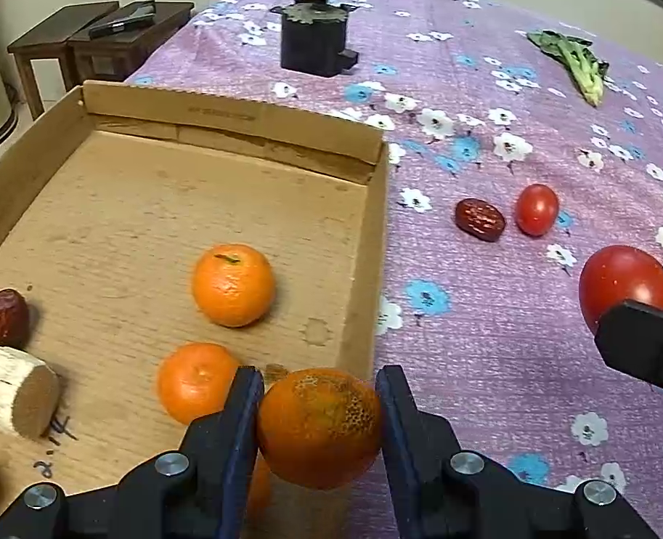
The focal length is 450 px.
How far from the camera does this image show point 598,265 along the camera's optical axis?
0.367 feet

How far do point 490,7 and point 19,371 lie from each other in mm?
717

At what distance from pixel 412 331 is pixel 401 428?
0.12 meters

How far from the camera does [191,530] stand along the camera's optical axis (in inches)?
2.58

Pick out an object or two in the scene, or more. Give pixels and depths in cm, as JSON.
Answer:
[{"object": "blemished orange", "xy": [319, 428], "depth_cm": 9.9}]

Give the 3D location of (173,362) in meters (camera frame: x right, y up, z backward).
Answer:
(-0.058, -0.034, -0.155)

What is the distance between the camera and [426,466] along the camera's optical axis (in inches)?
3.16

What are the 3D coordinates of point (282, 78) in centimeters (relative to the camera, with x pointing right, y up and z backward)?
(-4.0, 15.7, -34.3)

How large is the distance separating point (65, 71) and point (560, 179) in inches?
54.80

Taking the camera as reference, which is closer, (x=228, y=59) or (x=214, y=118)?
(x=214, y=118)

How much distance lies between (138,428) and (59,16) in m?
1.64

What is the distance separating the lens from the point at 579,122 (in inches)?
14.70

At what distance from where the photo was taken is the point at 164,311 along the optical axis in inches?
7.63

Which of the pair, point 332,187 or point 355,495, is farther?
point 332,187

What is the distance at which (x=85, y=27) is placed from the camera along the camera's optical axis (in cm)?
109.3

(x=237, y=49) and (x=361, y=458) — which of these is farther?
(x=237, y=49)

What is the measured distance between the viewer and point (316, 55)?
0.35 m

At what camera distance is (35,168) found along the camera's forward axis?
8.65 inches
